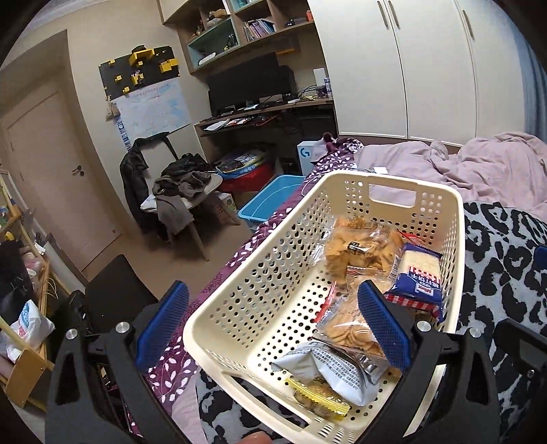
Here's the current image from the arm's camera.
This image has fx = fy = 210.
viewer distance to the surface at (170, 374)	36.0 centimeters
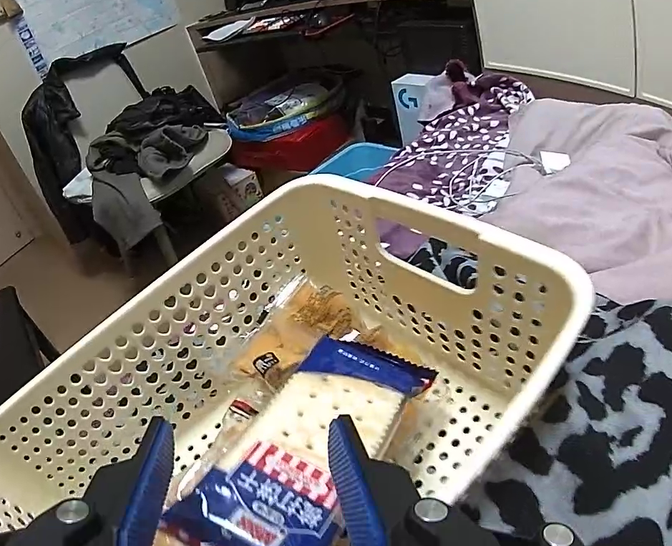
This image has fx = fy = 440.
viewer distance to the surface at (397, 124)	137.7 centimeters
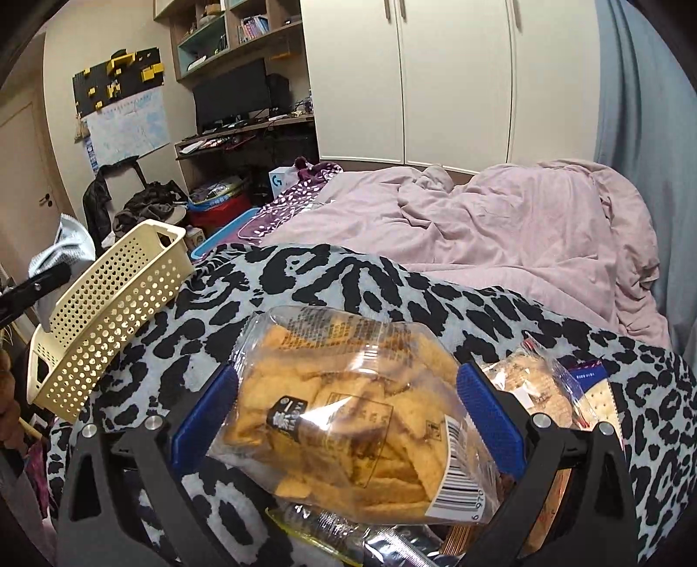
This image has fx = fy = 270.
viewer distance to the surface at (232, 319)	22.9 centimeters
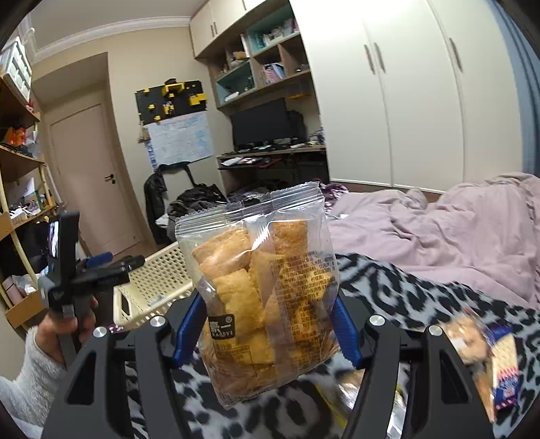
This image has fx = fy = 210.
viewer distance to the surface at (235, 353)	9.1 centimeters
